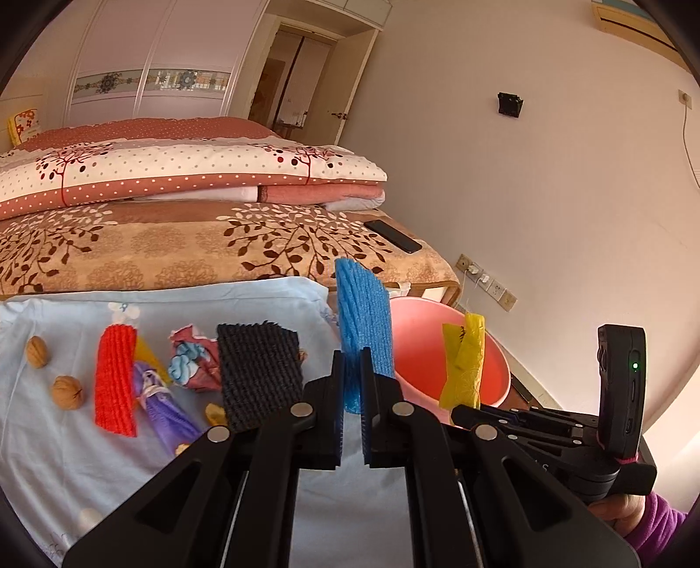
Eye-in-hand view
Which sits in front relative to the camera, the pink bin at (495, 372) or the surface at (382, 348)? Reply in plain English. In the comparison between the pink bin at (495, 372) and the surface at (382, 348), the closer to the camera is the surface at (382, 348).
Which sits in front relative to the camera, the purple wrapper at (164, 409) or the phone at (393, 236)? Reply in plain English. In the comparison between the purple wrapper at (164, 409) and the phone at (393, 236), the closer to the camera is the purple wrapper.
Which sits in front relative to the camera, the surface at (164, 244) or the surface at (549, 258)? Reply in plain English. In the comparison between the surface at (164, 244) and the surface at (549, 258), the closer to the camera is the surface at (164, 244).
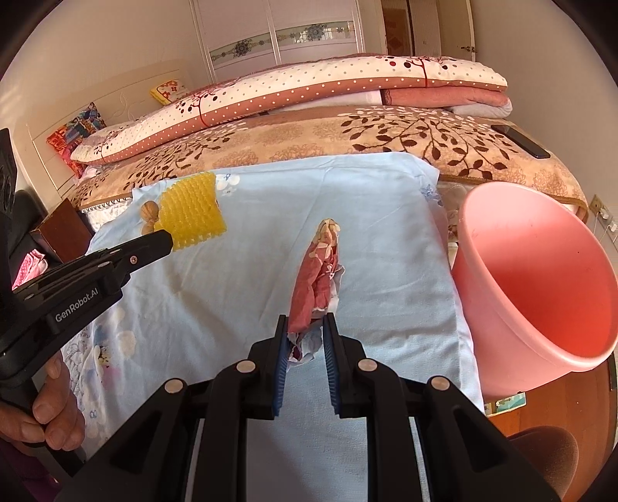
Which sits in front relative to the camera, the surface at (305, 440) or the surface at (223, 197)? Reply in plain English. In the comparison between the surface at (305, 440) and the surface at (223, 197), the closer to the camera is the surface at (305, 440).
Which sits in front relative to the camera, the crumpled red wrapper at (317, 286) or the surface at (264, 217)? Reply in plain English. In the comparison between the crumpled red wrapper at (317, 286) and the surface at (264, 217), the closer to the camera is the crumpled red wrapper at (317, 286).
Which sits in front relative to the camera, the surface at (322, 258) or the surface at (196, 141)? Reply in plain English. In the comparison between the surface at (322, 258) and the surface at (196, 141), the closer to the camera is the surface at (322, 258).
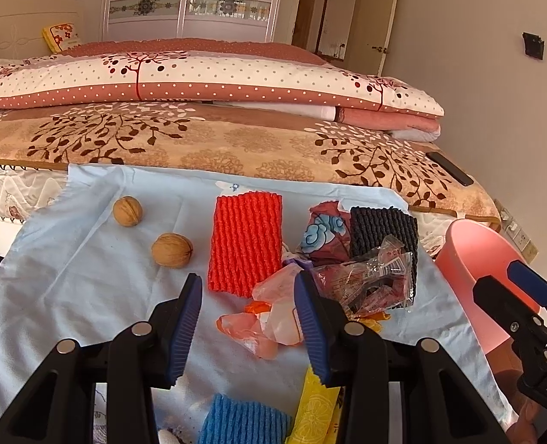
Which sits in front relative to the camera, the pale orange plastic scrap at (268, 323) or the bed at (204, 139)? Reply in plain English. In the comparison between the pale orange plastic scrap at (268, 323) and the bed at (204, 139), the closer to the camera is the pale orange plastic scrap.
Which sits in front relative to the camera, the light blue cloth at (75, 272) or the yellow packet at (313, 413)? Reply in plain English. In the comparison between the light blue cloth at (75, 272) and the yellow packet at (313, 413), the closer to the camera is the yellow packet.
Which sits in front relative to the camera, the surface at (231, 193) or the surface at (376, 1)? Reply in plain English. In the comparison between the surface at (231, 193) and the surface at (376, 1), the closer to the camera is the surface at (231, 193).
